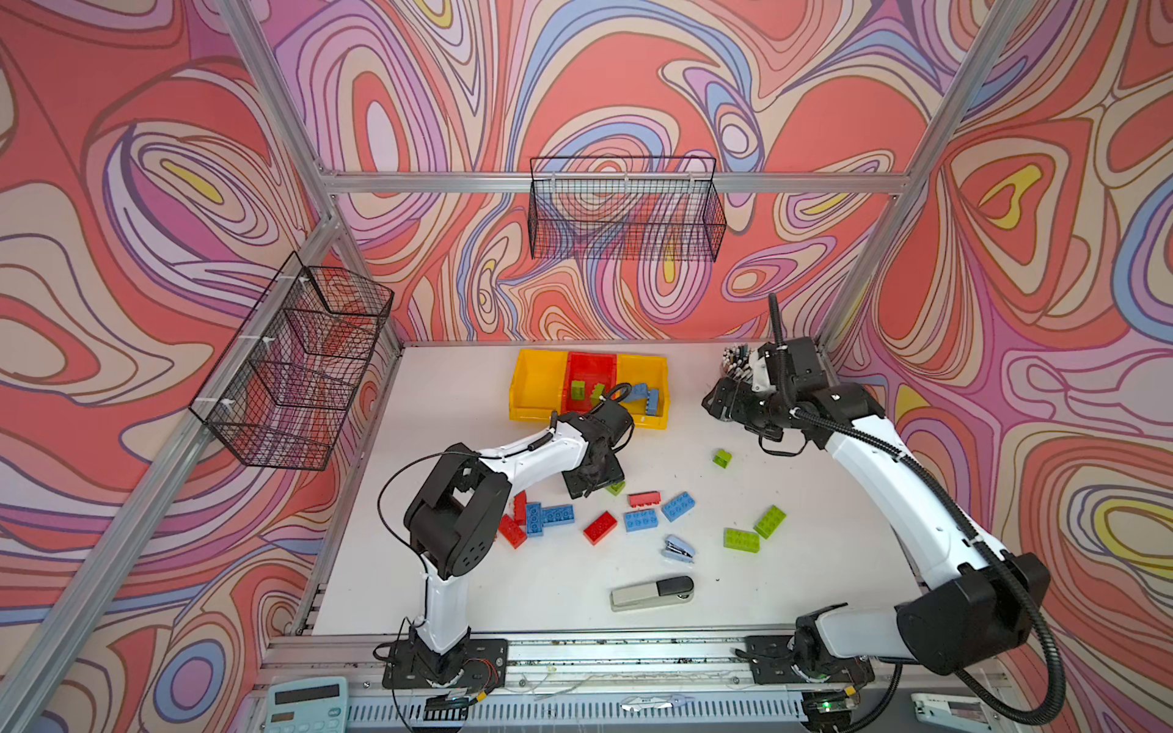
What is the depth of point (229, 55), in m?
0.73
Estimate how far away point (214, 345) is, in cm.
66.6
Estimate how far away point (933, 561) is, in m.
0.43
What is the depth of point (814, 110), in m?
0.85
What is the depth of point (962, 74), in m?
0.79
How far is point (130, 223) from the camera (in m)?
0.55
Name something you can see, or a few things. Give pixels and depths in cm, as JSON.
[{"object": "green lego brick", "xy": [746, 542], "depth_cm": 86.8}, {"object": "green lego brick angled", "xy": [773, 518], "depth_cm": 89.6}, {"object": "blue lego brick", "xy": [641, 519], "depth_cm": 89.9}, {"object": "red flat lego brick", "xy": [640, 499], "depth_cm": 94.1}, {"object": "white calculator", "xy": [294, 704], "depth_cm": 69.0}, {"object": "grey black stapler", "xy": [678, 589], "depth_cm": 78.0}]
